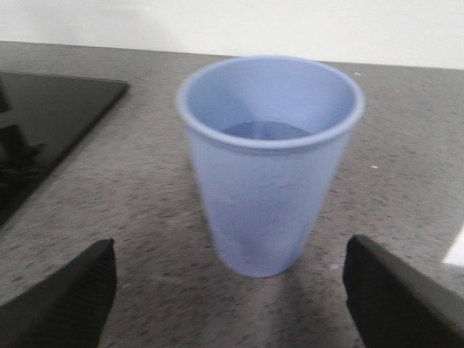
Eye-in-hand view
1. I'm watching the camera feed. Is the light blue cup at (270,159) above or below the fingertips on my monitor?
In the picture, the light blue cup at (270,159) is above the fingertips.
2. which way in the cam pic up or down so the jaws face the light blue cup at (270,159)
It's up.
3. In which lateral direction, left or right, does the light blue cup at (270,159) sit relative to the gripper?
Hmm, right.
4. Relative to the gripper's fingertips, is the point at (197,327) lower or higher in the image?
The point at (197,327) is lower in the image.
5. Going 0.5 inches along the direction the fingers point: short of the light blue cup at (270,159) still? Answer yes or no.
Yes.
